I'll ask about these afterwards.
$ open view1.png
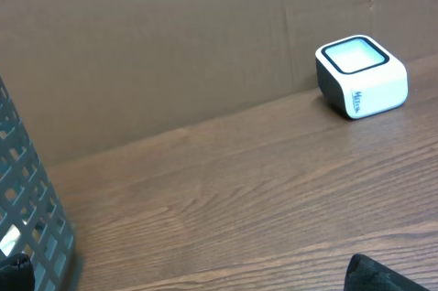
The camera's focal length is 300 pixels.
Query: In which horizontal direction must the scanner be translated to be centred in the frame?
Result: Left
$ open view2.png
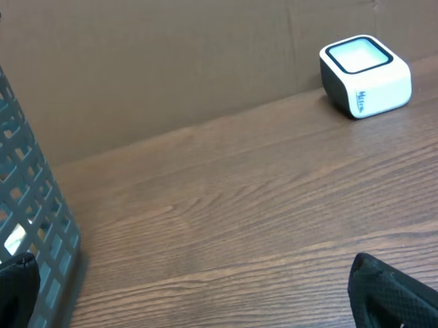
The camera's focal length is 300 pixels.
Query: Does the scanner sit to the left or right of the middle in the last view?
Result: Right
